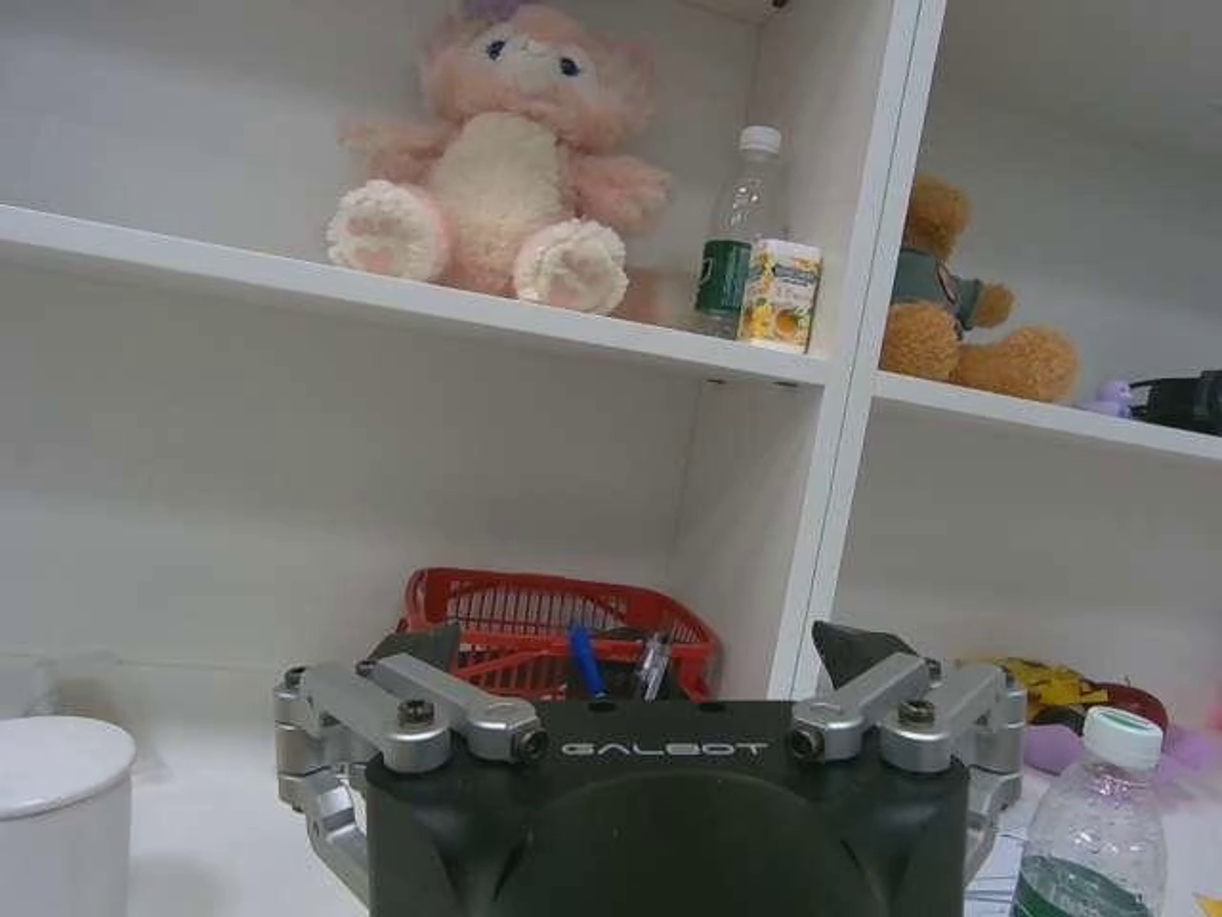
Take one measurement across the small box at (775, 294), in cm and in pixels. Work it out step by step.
True size ≈ 5.0 cm
Edge pixels: (745, 289), (814, 301)
Apparent size = √((814 − 745)² + (301 − 289)²) = 70 px
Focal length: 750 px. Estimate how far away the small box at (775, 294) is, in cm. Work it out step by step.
Depth = focal length × true size / apparent size = 750 × 5.0 / 70 = 53.6 cm
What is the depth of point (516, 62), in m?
0.555
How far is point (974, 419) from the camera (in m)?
0.588
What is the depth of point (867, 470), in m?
0.796
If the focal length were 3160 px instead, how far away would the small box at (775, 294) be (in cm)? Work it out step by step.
Depth = focal length × true size / apparent size = 3160 × 5.0 / 70 = 225.7 cm
